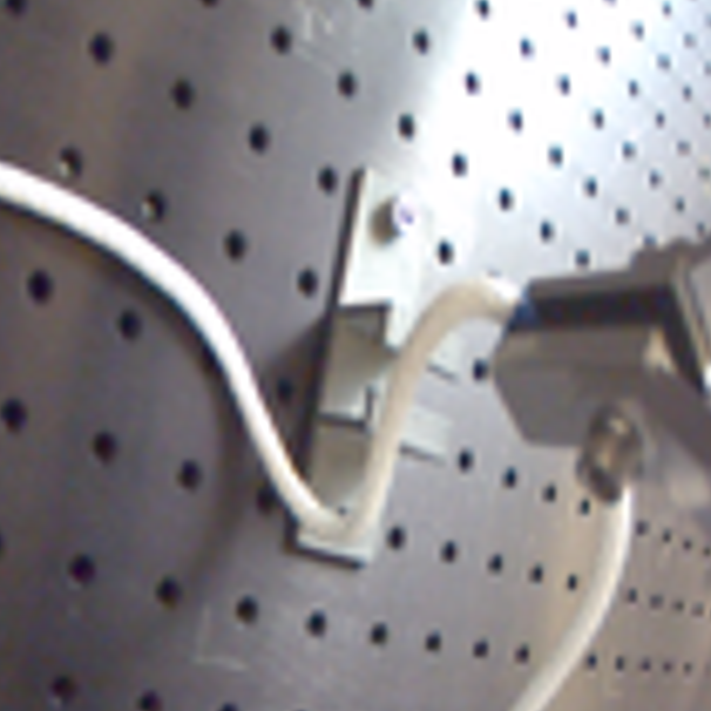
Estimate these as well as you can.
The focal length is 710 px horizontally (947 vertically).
Q1. What depth would a depth sensor at the camera report for the fixture @ x=369, y=274? Roughly is fine.
A1. ~9 inches

Q2. What's the straight distance from the spot at x=165, y=457 over to the spot at x=247, y=220? Roughly is fine.
A2. ~2 inches

Q3. Is it the spot at x=599, y=700 or the spot at x=247, y=220 that's farther from the camera?
A3. the spot at x=599, y=700

Q4. Check which of the spot at x=118, y=619 and the spot at x=396, y=206 is farther from the camera.
A4. the spot at x=396, y=206

Q5. Seen from the camera, which is farther off, the spot at x=152, y=30 or the spot at x=308, y=341?
A5. the spot at x=308, y=341

Q6. Give the 3D distance separating the fixture @ x=369, y=274 and the spot at x=152, y=30. Roughly is fine.
A6. ~3 inches

Q7. Along the viewing direction, how far away is the spot at x=165, y=457? Roughly is fine.
A7. ~7 inches

Q8. How far is the spot at x=599, y=700 to the spot at x=396, y=206? Roughly is fine.
A8. ~8 inches

